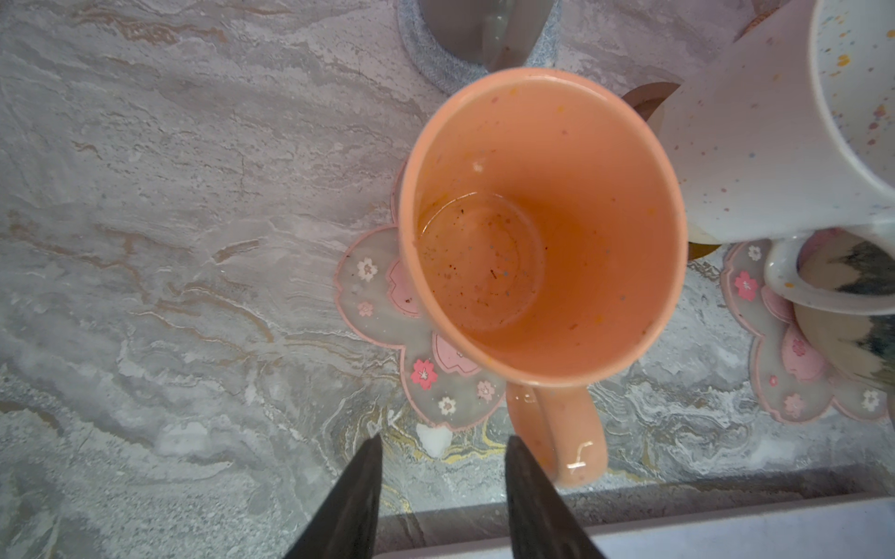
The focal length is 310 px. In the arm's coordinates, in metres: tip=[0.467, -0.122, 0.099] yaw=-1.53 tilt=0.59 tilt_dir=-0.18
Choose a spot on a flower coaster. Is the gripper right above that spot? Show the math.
Flower coaster: pixel (376, 285)
Where the gripper would land: (419, 388)
Error right in the picture ≈ -0.025 m
Error up in the picture ≈ 0.054 m
Picture right, in the arm's axes = (cos(yaw), sin(yaw)) = (cos(-1.53), sin(-1.53)) = (0.041, -0.999)
Picture up, in the arm's axes = (-sin(yaw), cos(yaw)) = (0.999, 0.041)
Move = error right × picture right + error up × picture up = -0.025 × (0.041, -0.999) + 0.054 × (0.999, 0.041) = (0.053, 0.027) m
Target = tip + move = (0.467, -0.122) + (0.053, 0.027) = (0.520, -0.095) m
Length of the move = √(0.053² + 0.027²) = 0.059 m
Lined up (within 0.02 m)? 0.059 ≥ 0.02, so no
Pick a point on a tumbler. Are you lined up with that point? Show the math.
Tumbler: pixel (476, 29)
Where the gripper would land: (419, 388)
Error right in the picture ≈ 0.027 m
Error up in the picture ≈ 0.179 m
Picture right, in the arm's axes = (cos(yaw), sin(yaw)) = (cos(-1.53), sin(-1.53)) = (0.041, -0.999)
Picture up, in the arm's axes = (-sin(yaw), cos(yaw)) = (0.999, 0.041)
Move = error right × picture right + error up × picture up = 0.027 × (0.041, -0.999) + 0.179 × (0.999, 0.041) = (0.180, -0.020) m
Target = tip + move = (0.467, -0.122) + (0.180, -0.020) = (0.647, -0.142) m
Length of the move = √(0.180² + (-0.020)²) = 0.181 m
Lined up (within 0.02 m)? 0.181 ≥ 0.02, so no
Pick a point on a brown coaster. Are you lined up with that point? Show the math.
Brown coaster: pixel (649, 96)
Where the gripper would land: (419, 388)
Error right in the picture ≈ 0.146 m
Error up in the picture ≈ 0.168 m
Picture right, in the arm's axes = (cos(yaw), sin(yaw)) = (cos(-1.53), sin(-1.53)) = (0.041, -0.999)
Picture up, in the arm's axes = (-sin(yaw), cos(yaw)) = (0.999, 0.041)
Move = error right × picture right + error up × picture up = 0.146 × (0.041, -0.999) + 0.168 × (0.999, 0.041) = (0.174, -0.139) m
Target = tip + move = (0.467, -0.122) + (0.174, -0.139) = (0.641, -0.261) m
Length of the move = √(0.174² + (-0.139)²) = 0.223 m
Lined up (within 0.02 m)? 0.223 ≥ 0.02, so no
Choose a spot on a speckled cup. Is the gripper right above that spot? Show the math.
Speckled cup: pixel (756, 145)
Where the gripper would land: (419, 388)
Error right in the picture ≈ 0.124 m
Error up in the picture ≈ 0.100 m
Picture right, in the arm's axes = (cos(yaw), sin(yaw)) = (cos(-1.53), sin(-1.53)) = (0.041, -0.999)
Picture up, in the arm's axes = (-sin(yaw), cos(yaw)) = (0.999, 0.041)
Move = error right × picture right + error up × picture up = 0.124 × (0.041, -0.999) + 0.100 × (0.999, 0.041) = (0.105, -0.120) m
Target = tip + move = (0.467, -0.122) + (0.105, -0.120) = (0.572, -0.242) m
Length of the move = √(0.105² + (-0.120)²) = 0.159 m
Lined up (within 0.02 m)? 0.159 ≥ 0.02, so no
